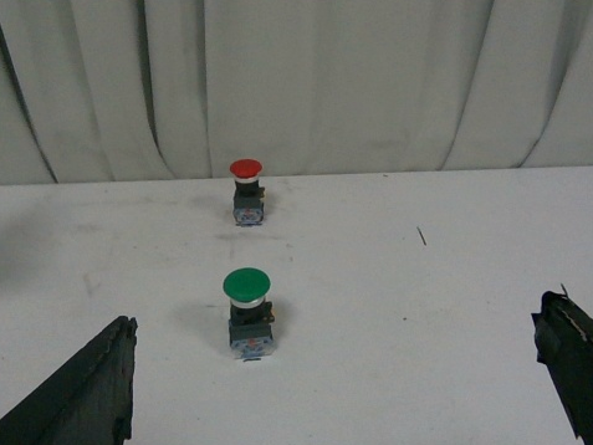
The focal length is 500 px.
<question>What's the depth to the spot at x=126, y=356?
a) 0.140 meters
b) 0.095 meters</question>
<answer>b</answer>
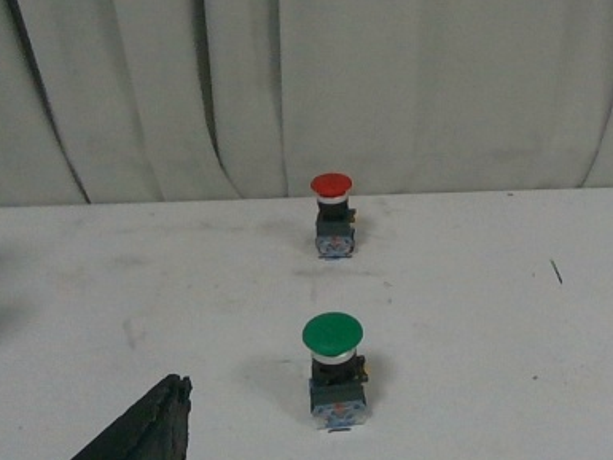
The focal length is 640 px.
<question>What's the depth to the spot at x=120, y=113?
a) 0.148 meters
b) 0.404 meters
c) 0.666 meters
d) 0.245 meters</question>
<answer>c</answer>
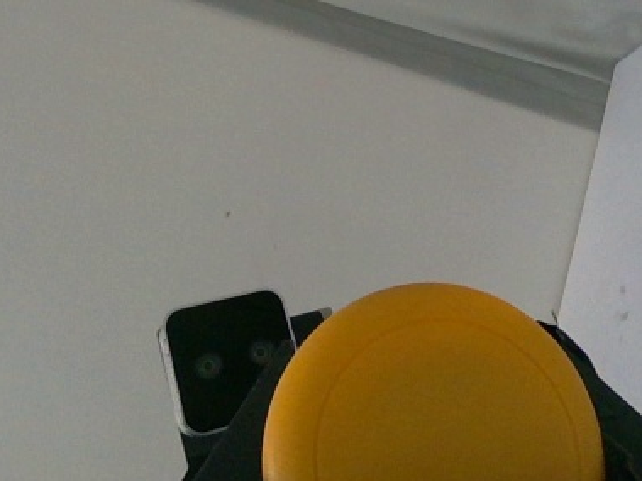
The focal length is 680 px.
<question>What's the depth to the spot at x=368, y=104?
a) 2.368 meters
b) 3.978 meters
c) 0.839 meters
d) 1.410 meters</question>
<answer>c</answer>
